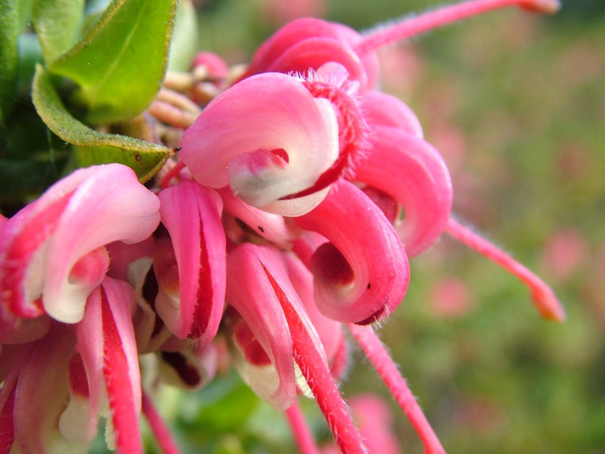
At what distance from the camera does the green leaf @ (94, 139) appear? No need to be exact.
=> Roughly 2 inches
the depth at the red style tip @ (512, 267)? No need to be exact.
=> Roughly 3 inches
